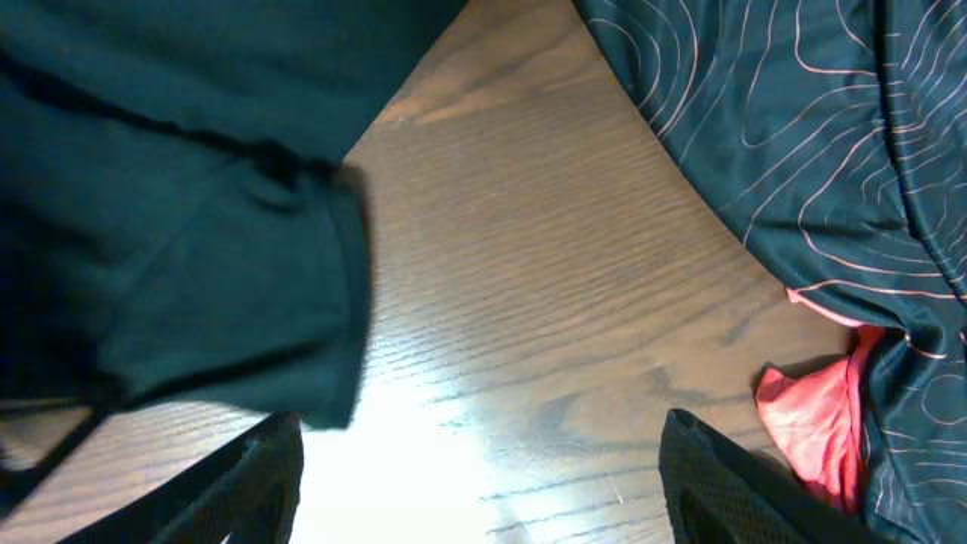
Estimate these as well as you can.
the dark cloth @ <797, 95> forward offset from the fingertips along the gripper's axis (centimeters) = 22
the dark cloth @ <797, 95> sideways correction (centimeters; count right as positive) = 18
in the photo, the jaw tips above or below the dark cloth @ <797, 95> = below
